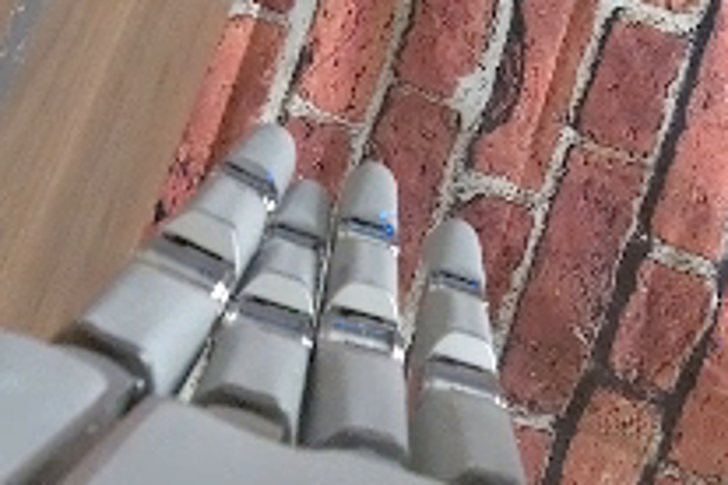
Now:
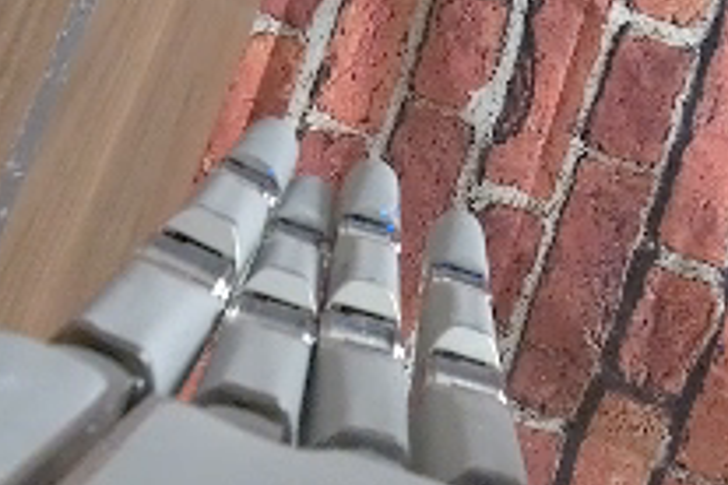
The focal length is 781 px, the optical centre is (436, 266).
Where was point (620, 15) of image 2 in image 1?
[613, 0]
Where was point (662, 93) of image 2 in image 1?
[656, 81]
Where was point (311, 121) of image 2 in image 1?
[292, 108]
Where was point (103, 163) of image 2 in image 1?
[68, 151]
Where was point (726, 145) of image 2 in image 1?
[720, 135]
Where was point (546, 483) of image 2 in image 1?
[536, 480]
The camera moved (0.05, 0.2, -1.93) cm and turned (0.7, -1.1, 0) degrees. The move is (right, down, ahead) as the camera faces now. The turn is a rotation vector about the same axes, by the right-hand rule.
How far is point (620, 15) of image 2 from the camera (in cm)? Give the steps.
In image 1: (613, 0)
Lens distortion: small, but non-square pixels can throw off triangulation
Depth: about 57.7 cm
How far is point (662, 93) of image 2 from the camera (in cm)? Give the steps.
In image 1: (656, 81)
Lens distortion: small, but non-square pixels can throw off triangulation
Depth: about 57.4 cm
